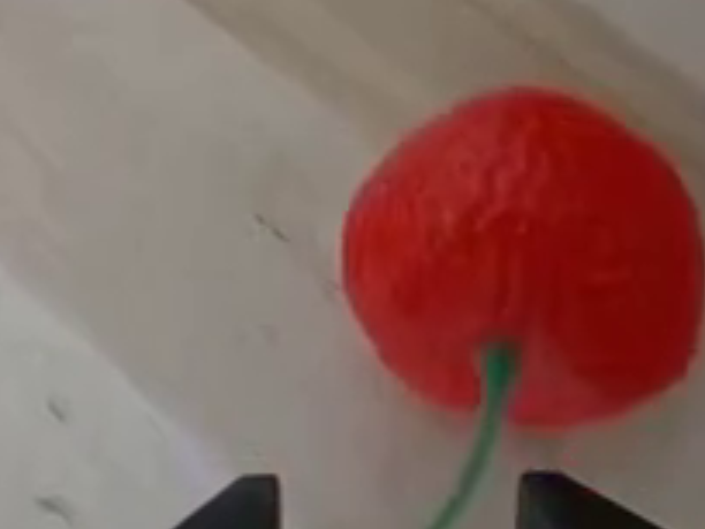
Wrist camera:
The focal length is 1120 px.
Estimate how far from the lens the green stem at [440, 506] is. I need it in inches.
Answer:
Roughly 5 in.
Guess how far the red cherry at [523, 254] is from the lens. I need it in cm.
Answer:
It's 11 cm away.
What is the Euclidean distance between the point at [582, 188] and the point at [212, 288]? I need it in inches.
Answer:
Just about 2 in.
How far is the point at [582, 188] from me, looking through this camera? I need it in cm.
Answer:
It's roughly 11 cm from the lens.
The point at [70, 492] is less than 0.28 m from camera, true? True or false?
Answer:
true
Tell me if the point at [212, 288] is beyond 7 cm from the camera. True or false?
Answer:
true
